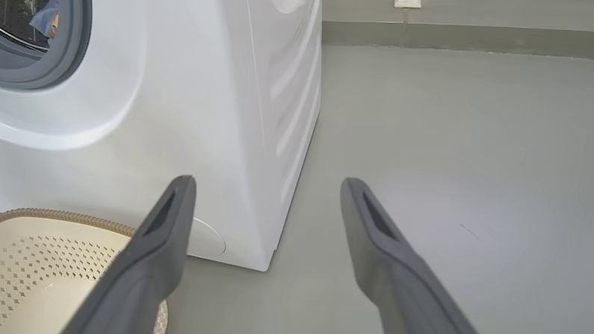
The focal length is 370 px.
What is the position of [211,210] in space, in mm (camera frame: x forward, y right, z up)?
(433, -101, -51)

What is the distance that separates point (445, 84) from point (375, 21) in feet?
0.89

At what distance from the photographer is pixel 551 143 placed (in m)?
0.73

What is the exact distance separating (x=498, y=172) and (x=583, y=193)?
0.12 metres

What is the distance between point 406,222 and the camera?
1.984 ft

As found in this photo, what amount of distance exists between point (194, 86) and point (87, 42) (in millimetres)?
124

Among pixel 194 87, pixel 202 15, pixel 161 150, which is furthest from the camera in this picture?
pixel 161 150

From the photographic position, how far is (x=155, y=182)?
1.388ft

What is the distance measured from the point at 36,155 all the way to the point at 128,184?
13.4 centimetres

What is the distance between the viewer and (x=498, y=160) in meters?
0.70

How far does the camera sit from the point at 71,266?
51.0 centimetres

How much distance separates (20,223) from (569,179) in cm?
84.6

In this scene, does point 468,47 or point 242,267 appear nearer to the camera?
point 242,267

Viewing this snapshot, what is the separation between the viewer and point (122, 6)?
11.21 inches

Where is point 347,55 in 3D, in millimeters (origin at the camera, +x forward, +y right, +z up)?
(1038, 140, 315)

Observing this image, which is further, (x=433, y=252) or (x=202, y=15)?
(x=433, y=252)

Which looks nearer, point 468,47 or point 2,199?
point 2,199

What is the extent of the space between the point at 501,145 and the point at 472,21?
43.9cm

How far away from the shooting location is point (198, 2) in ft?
0.82

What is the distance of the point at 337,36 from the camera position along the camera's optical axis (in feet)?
3.46

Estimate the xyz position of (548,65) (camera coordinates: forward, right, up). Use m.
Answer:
(0.953, 0.624, 0.254)

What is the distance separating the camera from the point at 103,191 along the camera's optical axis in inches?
18.28

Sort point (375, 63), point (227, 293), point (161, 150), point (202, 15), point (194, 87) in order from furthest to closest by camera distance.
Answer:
point (375, 63)
point (227, 293)
point (161, 150)
point (194, 87)
point (202, 15)
